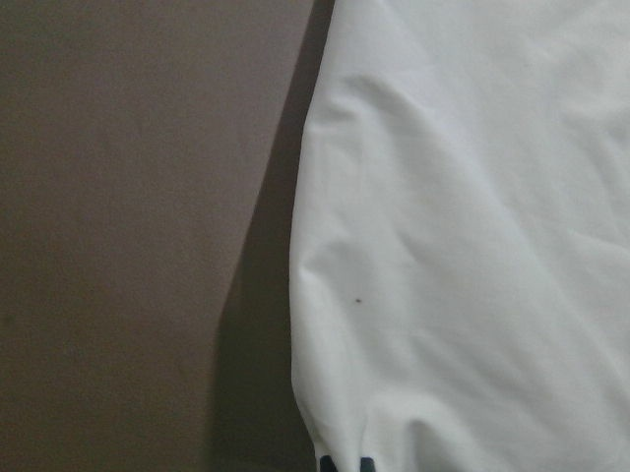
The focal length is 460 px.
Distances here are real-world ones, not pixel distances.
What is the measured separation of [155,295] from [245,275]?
0.108 feet

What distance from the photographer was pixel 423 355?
0.189m

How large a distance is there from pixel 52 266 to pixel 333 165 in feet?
0.357

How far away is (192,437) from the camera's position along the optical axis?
0.158 meters

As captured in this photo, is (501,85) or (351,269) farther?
(501,85)

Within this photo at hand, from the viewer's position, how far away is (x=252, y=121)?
0.600 ft

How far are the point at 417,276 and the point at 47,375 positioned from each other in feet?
0.462

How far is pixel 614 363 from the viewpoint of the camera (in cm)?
23.5

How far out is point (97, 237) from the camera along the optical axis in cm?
15.7

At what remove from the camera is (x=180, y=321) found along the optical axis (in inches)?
6.40

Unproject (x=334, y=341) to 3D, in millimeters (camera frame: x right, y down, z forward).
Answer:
(7, 38, 168)

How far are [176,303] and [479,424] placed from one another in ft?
0.447

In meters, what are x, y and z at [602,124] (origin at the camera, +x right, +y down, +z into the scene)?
(0.162, -0.065, 0.258)

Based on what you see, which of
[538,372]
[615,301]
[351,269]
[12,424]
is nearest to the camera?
[12,424]

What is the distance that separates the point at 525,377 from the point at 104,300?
0.593ft

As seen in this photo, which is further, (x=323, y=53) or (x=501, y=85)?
(x=501, y=85)

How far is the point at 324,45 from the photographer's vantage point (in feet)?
0.654

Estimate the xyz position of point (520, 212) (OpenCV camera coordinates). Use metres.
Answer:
(0.101, -0.013, 0.225)

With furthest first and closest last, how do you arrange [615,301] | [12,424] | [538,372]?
[615,301] → [538,372] → [12,424]

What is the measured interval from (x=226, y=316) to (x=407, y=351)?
7.4 cm

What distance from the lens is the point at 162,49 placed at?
174mm

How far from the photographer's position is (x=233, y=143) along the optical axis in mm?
179

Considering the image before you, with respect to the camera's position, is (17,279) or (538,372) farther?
(538,372)
